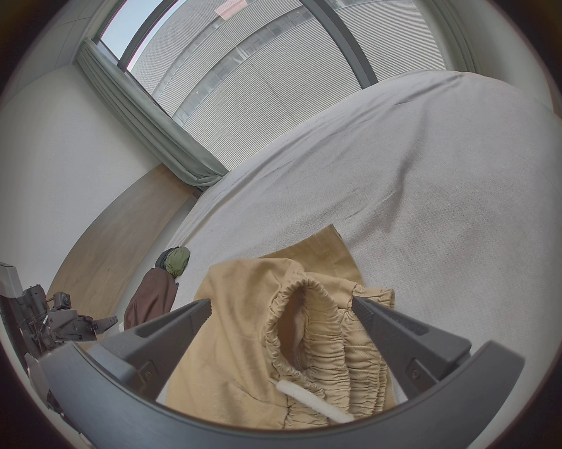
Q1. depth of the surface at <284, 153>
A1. 51.8 centimeters

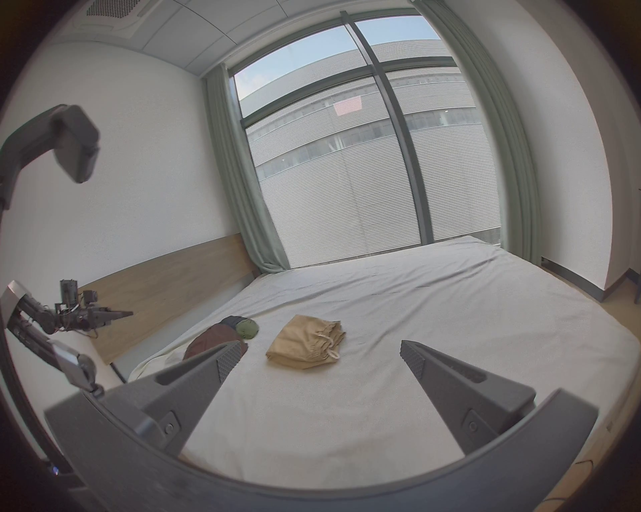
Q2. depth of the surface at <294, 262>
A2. 173.3 centimeters

